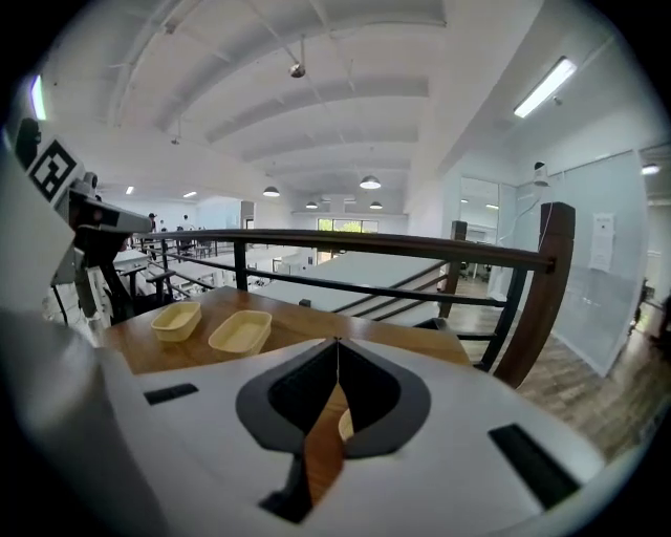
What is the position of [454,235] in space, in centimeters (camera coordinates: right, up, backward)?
(143.2, 33.6, -168.7)

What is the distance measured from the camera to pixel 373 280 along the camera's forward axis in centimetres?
222.3

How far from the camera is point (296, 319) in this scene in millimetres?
477

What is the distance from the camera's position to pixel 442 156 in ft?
5.890

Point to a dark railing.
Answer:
(345, 248)

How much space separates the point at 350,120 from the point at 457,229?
11.311 ft

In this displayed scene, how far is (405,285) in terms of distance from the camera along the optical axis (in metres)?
2.066

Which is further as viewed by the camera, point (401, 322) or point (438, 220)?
point (438, 220)

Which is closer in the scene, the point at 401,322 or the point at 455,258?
the point at 455,258

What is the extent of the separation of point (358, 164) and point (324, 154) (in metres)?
1.191

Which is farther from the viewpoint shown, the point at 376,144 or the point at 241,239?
the point at 376,144

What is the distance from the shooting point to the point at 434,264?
75.72 inches

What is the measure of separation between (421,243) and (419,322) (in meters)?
1.957

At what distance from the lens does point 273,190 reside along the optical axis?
471.4 centimetres

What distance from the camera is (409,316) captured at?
2.104m

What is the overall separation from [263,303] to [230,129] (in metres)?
5.081

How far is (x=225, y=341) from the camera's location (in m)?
0.317

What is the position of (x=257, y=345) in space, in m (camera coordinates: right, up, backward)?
(-0.173, -0.178, -0.296)
